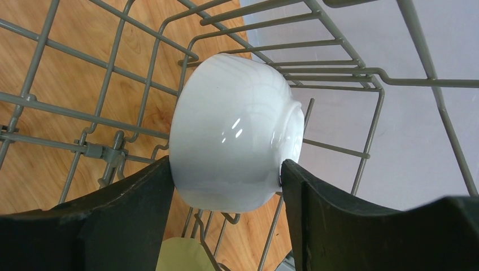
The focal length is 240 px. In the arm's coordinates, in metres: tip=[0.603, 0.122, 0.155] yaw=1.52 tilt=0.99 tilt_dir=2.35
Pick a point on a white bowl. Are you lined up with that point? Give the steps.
White bowl: at (234, 130)
Spot straight below the gripper: (227, 163)
Error right in the picture ≈ -0.012 m (measured in the arm's xy plane; from this camera angle, the point appears right of the landing spot)
Error up in the picture ≈ 0.025 m
Picture right, in the arm's axes = (cos(yaw), sin(yaw)) = (cos(1.52), sin(1.52)) = (0.051, 0.999)
Picture up, in the arm's axes = (-sin(yaw), cos(yaw)) = (-0.999, 0.051)
Move = error right * picture right + error up * picture up = -0.012 * (0.051, 0.999) + 0.025 * (-0.999, 0.051) = (-0.026, -0.011) m
Target = tip + move = (0.603, 0.122) + (-0.026, -0.011) = (0.577, 0.111) m
Distance to move = sqrt((-0.026)^2 + (-0.011)^2) = 0.028 m
Lined up (within 0.02 m)? 0.028 >= 0.02, so no
